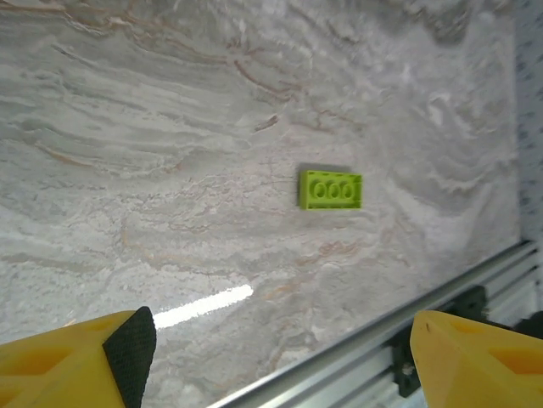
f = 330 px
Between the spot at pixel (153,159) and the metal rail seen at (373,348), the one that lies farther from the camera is the metal rail seen at (373,348).
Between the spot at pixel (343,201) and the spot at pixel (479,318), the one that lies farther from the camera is the spot at pixel (479,318).
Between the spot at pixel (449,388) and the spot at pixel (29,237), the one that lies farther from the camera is the spot at pixel (29,237).
